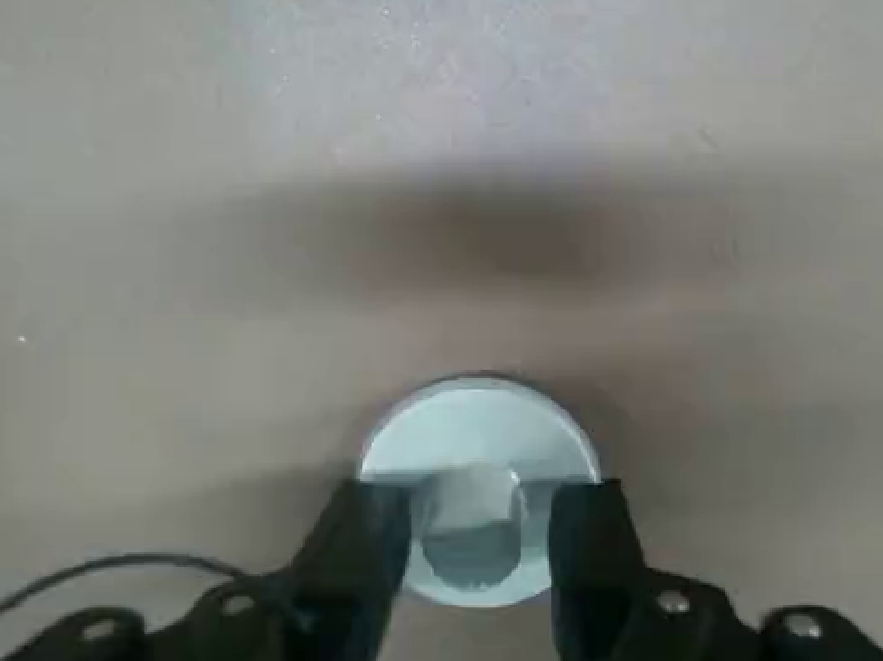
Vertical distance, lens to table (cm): 16.6
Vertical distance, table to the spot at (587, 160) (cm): 0.0
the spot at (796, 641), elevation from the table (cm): 8.7
